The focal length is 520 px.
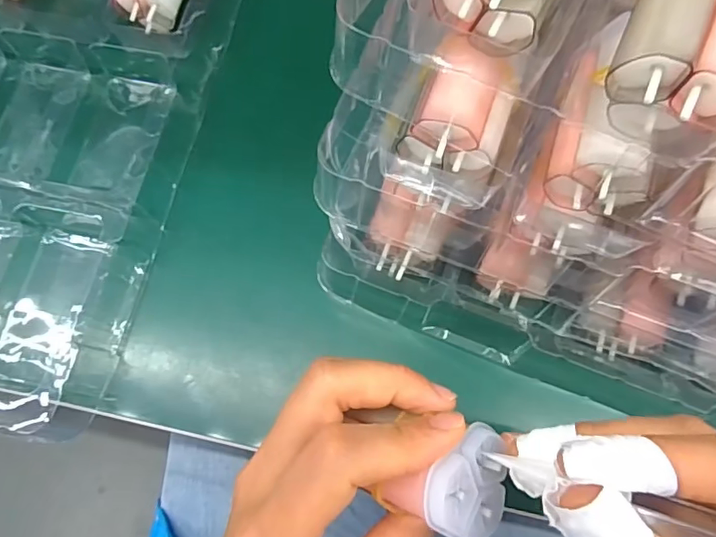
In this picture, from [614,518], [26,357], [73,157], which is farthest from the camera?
[73,157]

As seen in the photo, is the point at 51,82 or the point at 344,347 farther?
the point at 51,82

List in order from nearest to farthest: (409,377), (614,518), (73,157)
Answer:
(614,518) → (409,377) → (73,157)

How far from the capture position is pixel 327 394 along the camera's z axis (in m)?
0.169

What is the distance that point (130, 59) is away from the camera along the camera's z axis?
297mm

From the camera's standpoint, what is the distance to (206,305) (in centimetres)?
25.6

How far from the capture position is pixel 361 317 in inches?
9.99

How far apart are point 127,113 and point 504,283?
0.223 metres

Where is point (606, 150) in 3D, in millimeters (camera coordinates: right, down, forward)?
(81, -38, 171)

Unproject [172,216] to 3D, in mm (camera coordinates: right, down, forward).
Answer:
(-98, -27, 270)

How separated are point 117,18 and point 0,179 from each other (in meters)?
0.110

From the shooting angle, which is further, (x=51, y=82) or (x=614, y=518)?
(x=51, y=82)

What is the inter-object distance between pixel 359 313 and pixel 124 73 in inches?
7.60

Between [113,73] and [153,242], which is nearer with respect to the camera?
[153,242]

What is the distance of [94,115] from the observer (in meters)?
0.286

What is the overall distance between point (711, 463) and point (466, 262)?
0.125 metres

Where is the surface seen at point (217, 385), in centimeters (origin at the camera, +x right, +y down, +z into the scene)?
(-6.7, 5.6, 24.3)

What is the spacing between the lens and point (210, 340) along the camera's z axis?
0.250m

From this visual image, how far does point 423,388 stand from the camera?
17.7 cm

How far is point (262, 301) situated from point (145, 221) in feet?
0.243

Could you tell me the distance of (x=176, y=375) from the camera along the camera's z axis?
0.245 m

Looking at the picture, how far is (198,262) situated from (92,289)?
0.052 metres

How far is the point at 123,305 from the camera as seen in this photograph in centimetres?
25.0
